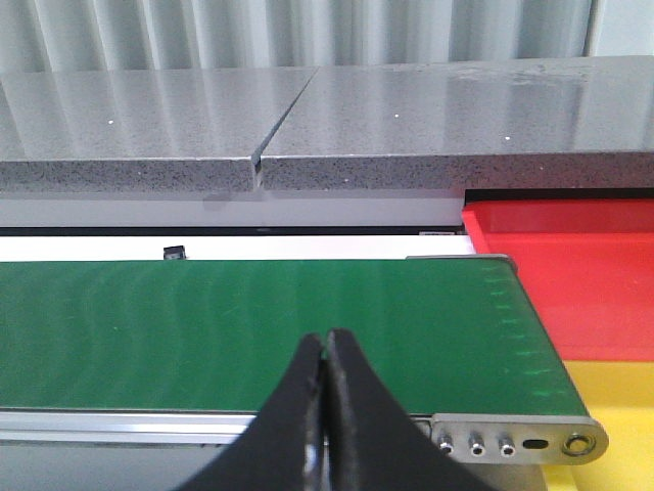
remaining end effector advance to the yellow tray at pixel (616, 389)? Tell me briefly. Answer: Roughly 17 centimetres.
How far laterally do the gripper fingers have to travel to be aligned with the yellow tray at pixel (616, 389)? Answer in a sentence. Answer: I'd say 18 centimetres right.
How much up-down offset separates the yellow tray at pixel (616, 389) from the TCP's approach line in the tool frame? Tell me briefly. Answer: Target offset 14 centimetres down.
